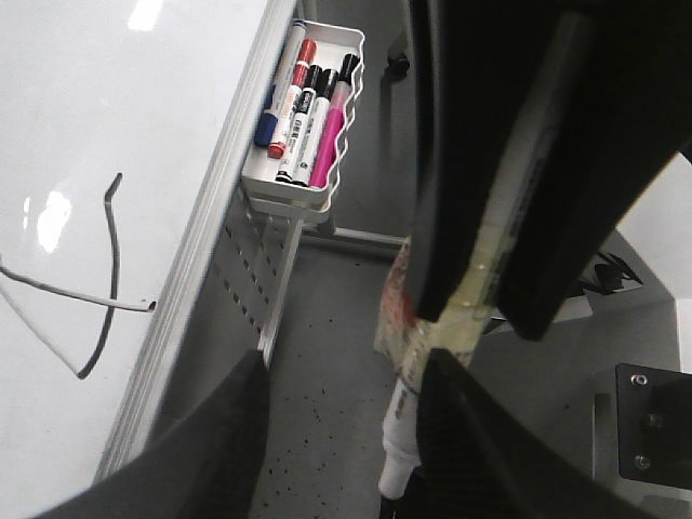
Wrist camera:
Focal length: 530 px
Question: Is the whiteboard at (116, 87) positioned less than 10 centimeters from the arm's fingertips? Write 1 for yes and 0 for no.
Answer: 0

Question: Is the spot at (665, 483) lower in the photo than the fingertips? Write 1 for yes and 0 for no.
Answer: 1.

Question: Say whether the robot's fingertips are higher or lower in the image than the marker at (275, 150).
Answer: In the image, the robot's fingertips appear lower than the marker at (275, 150).

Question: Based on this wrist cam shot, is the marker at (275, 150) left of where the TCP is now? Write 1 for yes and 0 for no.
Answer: 1

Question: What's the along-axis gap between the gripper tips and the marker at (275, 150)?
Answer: 0.413 meters from the fingertips.

